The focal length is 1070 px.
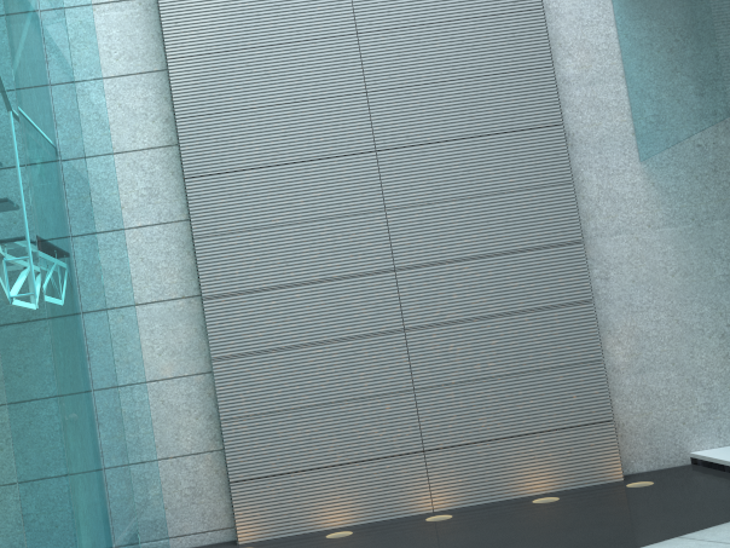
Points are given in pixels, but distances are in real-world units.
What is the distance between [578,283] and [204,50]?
7.45 feet

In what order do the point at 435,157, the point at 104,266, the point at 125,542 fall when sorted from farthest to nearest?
the point at 435,157 → the point at 104,266 → the point at 125,542

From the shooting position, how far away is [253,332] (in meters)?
5.39

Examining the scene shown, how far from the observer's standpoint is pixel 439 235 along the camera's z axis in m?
5.54

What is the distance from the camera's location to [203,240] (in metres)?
5.40

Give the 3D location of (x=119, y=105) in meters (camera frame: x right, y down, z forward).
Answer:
(-1.30, -0.89, 5.60)

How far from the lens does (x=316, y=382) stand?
541 centimetres

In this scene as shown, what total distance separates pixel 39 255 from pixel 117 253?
96cm

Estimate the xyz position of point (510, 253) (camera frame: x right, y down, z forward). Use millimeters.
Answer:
(748, -105, 5558)

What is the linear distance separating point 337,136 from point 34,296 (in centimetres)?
228

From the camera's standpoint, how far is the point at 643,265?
5.82m

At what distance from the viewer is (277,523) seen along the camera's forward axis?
5.34 m

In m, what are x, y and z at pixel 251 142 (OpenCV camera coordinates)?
(-0.58, -0.67, 5.47)

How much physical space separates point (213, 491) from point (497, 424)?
1.50m

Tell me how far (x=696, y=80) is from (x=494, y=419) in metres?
1.90

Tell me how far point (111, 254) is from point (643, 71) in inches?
115

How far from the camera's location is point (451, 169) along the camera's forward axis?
5.57 m

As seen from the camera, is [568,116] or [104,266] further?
[568,116]

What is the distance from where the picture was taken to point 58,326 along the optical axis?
3628mm

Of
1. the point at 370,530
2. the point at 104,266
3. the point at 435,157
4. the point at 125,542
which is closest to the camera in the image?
the point at 125,542

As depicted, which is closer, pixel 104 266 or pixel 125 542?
pixel 125 542

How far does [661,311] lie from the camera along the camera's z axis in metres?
5.81

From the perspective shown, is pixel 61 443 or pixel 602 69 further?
pixel 602 69
